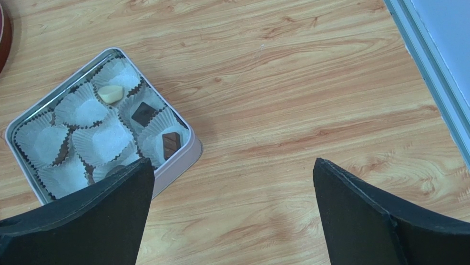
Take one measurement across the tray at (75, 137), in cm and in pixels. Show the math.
Actual size: about 18.4 cm
Opposite edges: (36, 195), (162, 97)
Size in pixels = sqrt((162 - 36)^2 + (195 - 97)^2) = 160 px
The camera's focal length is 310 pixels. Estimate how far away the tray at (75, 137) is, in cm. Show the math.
Depth = focal length * actual size / size in pixels = 310 * 18.4 / 160 = 35.6 cm
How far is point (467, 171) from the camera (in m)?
0.352
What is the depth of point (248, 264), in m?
0.346
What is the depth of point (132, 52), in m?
0.468
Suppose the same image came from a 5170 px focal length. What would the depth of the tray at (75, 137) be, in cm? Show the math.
Depth = focal length * actual size / size in pixels = 5170 * 18.4 / 160 = 594.5 cm
